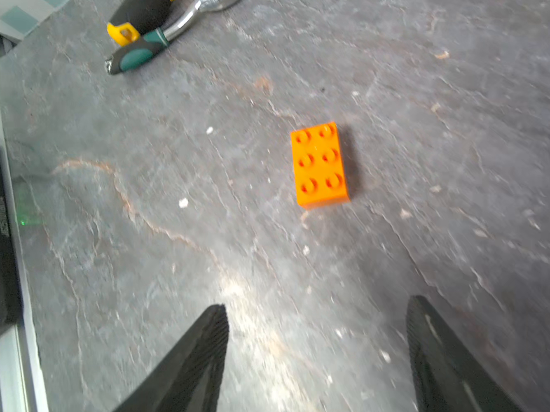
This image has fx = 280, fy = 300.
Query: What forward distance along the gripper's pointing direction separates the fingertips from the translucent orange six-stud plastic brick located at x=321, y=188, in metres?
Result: 0.088 m
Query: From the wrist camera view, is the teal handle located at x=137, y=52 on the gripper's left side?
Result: yes
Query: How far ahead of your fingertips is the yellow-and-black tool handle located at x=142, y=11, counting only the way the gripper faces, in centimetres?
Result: 23.9 cm
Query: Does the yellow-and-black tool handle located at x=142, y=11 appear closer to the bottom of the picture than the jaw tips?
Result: no
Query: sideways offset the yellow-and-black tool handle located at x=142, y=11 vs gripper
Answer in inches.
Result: left: 6.5 in
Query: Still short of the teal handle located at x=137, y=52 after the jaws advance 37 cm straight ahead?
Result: no
